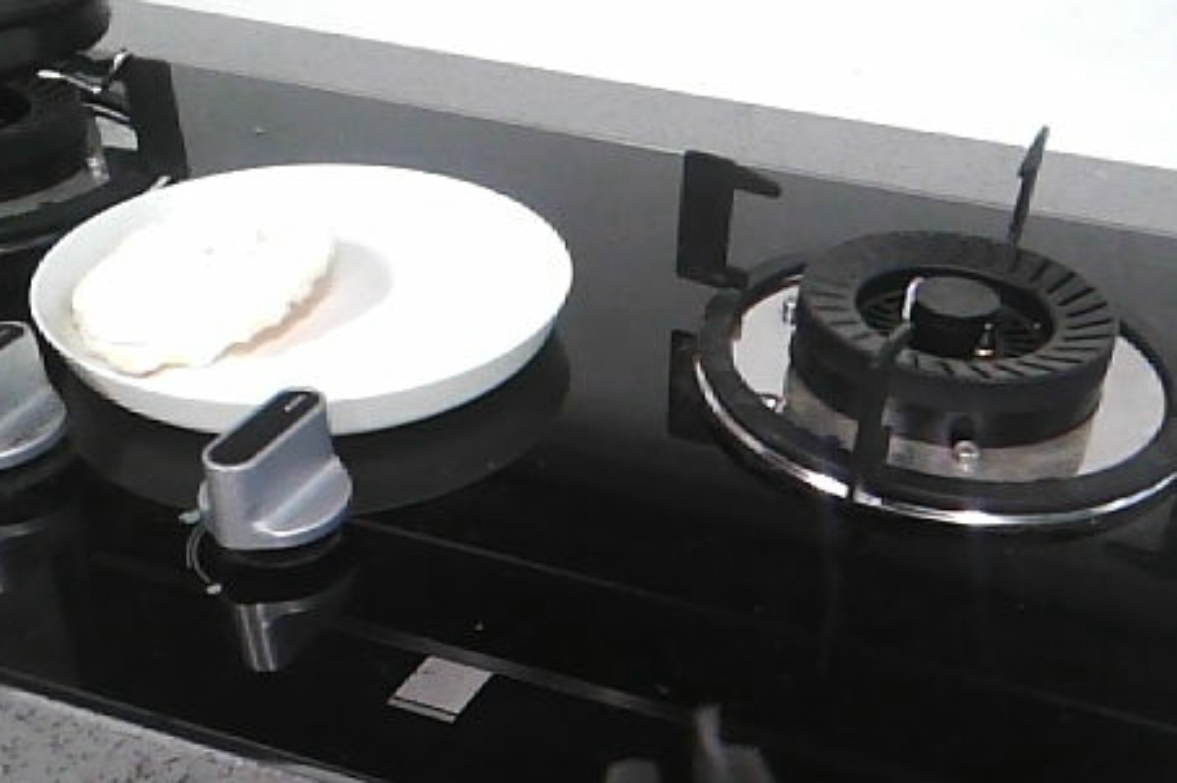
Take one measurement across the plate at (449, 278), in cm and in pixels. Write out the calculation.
Physical size ≈ 17.8 cm
Opposite edges: (29, 293), (561, 304)
Apparent size = sqrt((561 - 29)^2 + (304 - 293)^2) = 532 px
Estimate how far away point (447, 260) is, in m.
0.500
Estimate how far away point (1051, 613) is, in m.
0.365
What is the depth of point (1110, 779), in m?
0.315
